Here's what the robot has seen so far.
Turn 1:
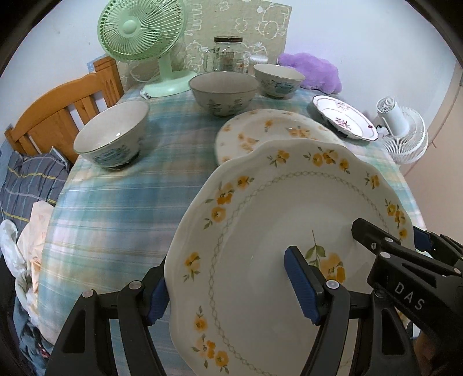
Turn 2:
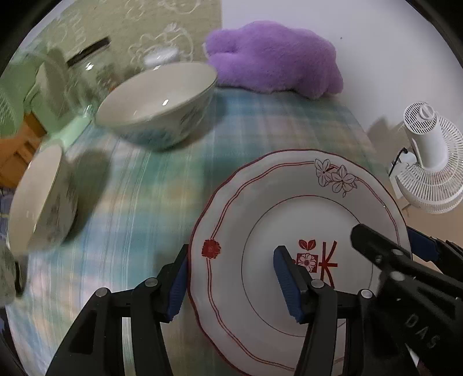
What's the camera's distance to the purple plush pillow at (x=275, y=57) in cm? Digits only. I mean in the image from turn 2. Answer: 18.0
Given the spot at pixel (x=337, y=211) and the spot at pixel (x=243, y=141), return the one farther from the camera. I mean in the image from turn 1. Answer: spot at pixel (x=243, y=141)
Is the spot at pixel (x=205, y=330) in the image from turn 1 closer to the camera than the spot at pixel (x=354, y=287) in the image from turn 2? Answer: Yes
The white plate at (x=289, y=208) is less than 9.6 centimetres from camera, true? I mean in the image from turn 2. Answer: No
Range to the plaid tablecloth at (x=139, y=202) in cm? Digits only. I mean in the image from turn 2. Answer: 15.2
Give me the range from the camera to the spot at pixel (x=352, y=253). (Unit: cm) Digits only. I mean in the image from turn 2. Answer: 11.7
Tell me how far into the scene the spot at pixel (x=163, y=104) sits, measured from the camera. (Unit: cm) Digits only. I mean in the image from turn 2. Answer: 17.4
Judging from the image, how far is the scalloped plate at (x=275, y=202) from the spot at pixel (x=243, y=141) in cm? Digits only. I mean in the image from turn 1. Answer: 14.4
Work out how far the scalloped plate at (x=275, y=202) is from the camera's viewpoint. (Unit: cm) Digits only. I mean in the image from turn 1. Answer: 12.6
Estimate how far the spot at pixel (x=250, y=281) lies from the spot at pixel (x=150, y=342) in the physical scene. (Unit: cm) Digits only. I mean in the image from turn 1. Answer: 7.7
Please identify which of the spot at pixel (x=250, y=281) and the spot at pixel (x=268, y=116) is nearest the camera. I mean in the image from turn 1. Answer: spot at pixel (x=250, y=281)
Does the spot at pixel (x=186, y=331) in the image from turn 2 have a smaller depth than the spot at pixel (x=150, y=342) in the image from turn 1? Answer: No
